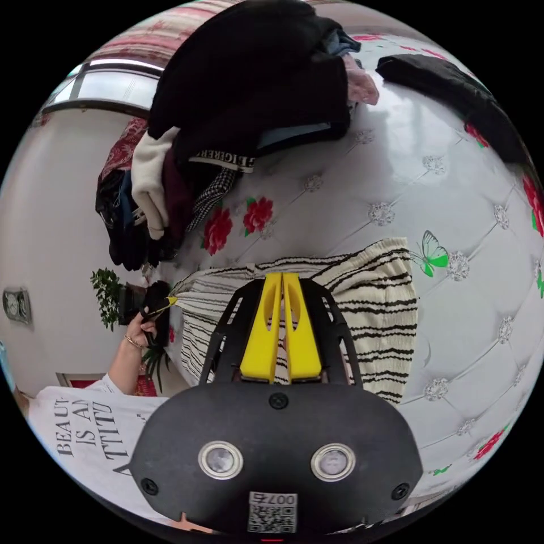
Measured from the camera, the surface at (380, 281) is 148 millimeters away.
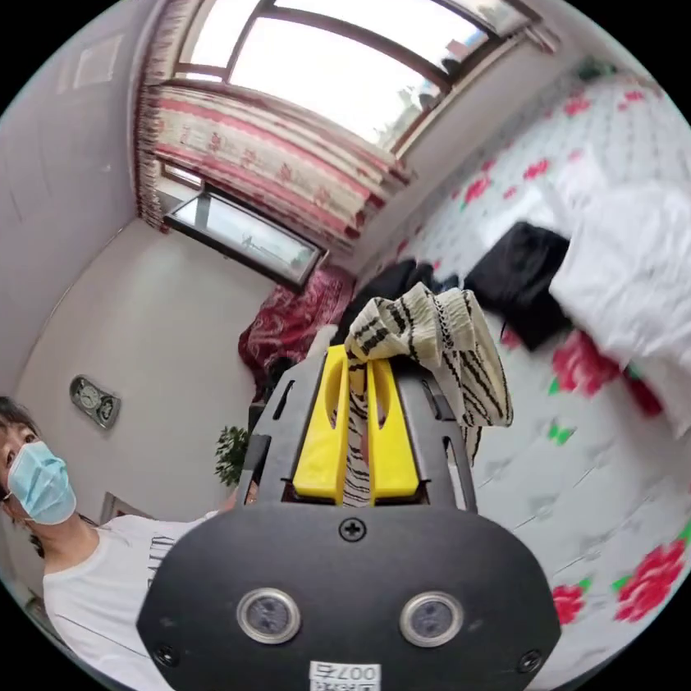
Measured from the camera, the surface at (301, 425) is 75 millimeters away.
